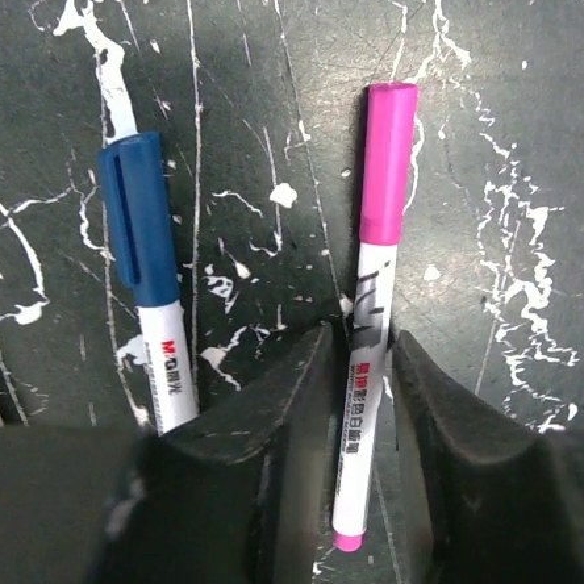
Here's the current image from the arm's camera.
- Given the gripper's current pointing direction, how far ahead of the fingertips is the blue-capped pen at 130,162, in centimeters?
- 1.2 cm ahead.
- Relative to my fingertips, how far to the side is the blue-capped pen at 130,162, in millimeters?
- 52 mm left, approximately.
